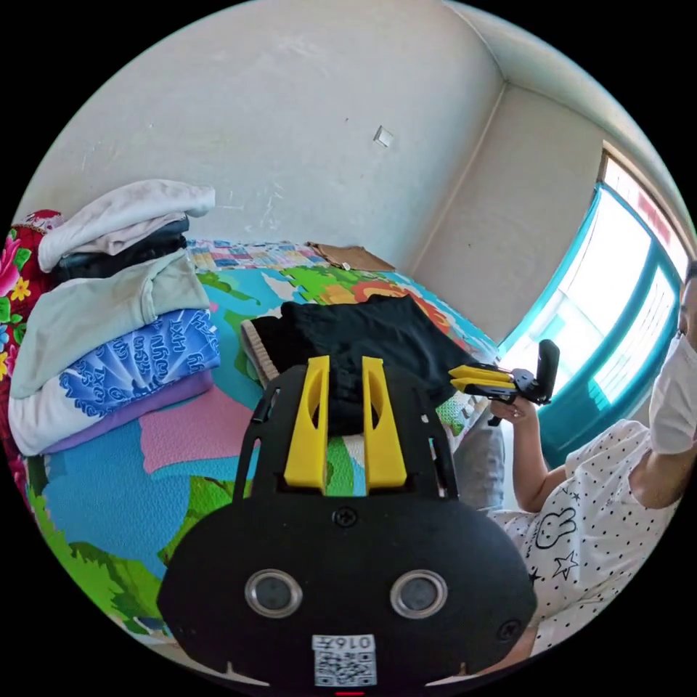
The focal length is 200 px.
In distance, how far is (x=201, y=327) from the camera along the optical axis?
0.772 ft

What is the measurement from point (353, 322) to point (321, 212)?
3.187ft

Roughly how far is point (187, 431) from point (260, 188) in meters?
1.08

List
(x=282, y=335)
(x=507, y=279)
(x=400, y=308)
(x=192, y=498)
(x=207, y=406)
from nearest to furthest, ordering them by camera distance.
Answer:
(x=192, y=498) < (x=207, y=406) < (x=282, y=335) < (x=400, y=308) < (x=507, y=279)

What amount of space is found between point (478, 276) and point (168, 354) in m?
2.38

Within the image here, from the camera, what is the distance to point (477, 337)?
0.92 m

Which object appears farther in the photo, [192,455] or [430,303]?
[430,303]

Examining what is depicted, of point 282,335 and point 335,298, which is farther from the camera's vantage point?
point 335,298

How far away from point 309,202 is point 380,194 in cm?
57.8

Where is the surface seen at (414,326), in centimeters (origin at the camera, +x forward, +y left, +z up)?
(66.0, -21.8, 9.2)

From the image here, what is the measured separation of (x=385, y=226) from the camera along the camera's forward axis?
1477 mm

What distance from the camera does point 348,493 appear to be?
0.27m

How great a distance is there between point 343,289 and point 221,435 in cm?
68.6

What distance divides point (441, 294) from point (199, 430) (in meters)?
2.43

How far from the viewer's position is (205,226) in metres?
0.72

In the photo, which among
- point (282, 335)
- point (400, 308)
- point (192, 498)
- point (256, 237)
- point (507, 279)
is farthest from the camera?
point (507, 279)

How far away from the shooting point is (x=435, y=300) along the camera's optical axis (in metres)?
1.10

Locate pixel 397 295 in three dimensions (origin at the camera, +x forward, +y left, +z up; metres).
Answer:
(0.949, -0.233, 0.281)

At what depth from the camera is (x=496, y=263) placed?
63.56 inches

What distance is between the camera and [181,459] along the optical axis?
0.21 metres

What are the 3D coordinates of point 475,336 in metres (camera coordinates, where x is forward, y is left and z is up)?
(0.924, -0.643, 0.088)

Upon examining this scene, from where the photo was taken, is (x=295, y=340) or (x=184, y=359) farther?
(x=295, y=340)

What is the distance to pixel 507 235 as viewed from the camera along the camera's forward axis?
1.43 m
